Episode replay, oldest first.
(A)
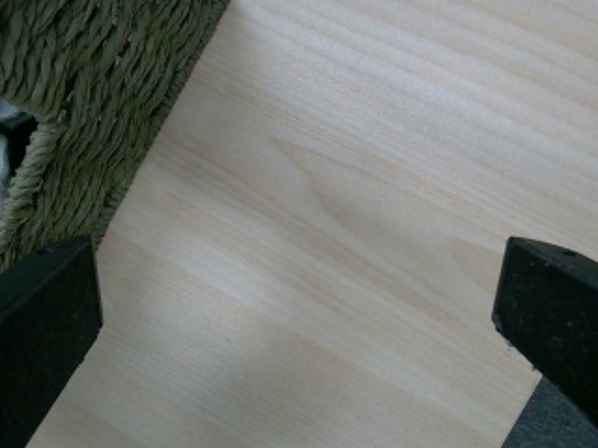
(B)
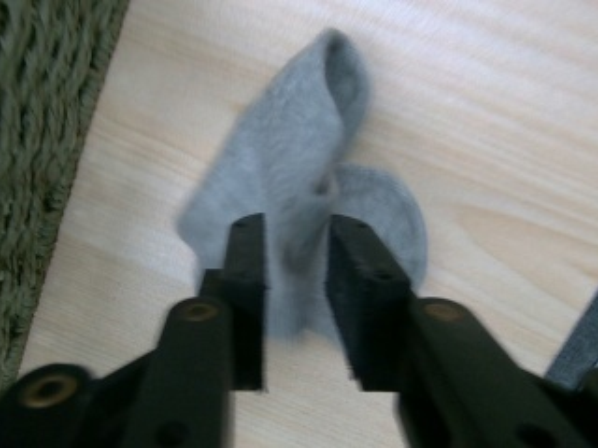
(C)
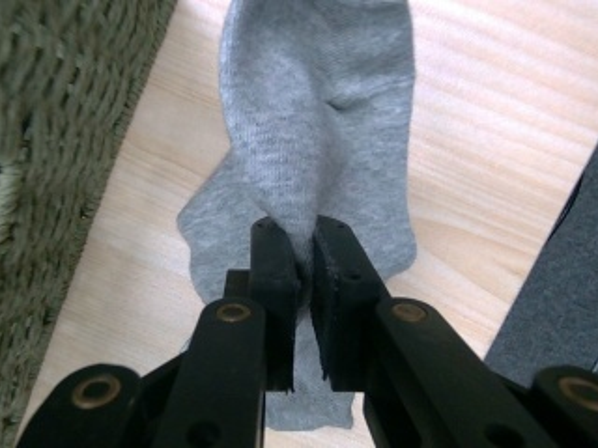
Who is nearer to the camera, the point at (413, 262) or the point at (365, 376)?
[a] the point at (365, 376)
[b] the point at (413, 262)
a
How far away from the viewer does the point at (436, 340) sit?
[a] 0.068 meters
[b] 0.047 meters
a
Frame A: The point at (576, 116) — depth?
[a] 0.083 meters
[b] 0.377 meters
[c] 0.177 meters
c
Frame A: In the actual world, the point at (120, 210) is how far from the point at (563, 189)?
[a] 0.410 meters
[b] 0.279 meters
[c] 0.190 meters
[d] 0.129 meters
c
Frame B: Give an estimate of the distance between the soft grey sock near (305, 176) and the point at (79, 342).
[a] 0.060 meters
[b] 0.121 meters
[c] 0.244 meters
b
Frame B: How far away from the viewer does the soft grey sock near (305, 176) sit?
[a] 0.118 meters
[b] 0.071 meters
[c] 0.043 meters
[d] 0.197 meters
a
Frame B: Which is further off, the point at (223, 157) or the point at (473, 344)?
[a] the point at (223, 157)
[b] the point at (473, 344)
a
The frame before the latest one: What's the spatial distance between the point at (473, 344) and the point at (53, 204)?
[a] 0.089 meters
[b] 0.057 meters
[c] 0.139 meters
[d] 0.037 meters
c
